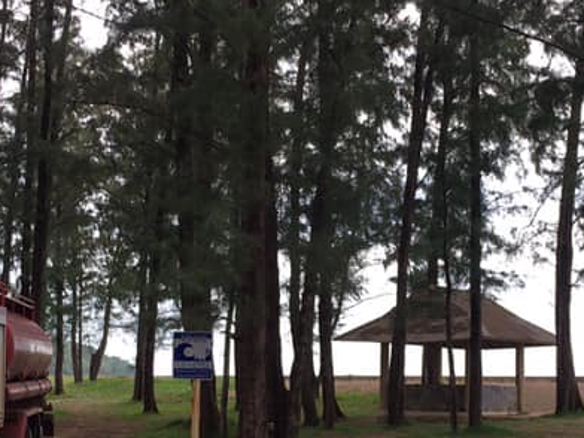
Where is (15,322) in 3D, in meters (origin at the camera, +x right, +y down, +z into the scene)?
(-3.64, 1.37, 14.95)

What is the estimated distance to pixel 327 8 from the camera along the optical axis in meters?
15.1

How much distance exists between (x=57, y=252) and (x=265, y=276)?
60.6 ft

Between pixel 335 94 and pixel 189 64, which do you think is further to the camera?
pixel 189 64

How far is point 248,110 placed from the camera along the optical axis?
14.2 meters

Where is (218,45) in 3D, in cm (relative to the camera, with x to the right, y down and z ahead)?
(-98, -233, 1526)

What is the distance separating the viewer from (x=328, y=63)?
51.4 ft

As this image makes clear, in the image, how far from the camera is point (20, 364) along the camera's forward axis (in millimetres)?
15081

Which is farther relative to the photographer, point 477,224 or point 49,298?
point 49,298

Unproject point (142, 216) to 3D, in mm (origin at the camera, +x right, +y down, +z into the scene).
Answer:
(-2558, -33, 19397)

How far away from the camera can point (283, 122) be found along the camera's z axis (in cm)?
1446

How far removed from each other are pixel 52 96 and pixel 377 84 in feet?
46.3

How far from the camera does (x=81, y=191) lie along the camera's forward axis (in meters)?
21.9

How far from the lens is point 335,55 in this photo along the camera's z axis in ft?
50.0

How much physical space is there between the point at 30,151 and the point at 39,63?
19.5 feet

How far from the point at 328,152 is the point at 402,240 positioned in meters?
10.8

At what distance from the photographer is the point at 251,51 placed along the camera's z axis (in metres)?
14.2

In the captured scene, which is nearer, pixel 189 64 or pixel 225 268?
pixel 225 268

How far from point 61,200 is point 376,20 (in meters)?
14.0

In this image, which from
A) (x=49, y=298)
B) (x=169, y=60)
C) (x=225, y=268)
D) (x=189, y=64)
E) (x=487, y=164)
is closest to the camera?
(x=225, y=268)

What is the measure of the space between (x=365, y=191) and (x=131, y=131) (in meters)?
4.06

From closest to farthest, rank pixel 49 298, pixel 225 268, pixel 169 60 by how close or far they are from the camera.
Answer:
pixel 225 268 → pixel 169 60 → pixel 49 298

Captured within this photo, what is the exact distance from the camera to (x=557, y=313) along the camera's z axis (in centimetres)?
3158
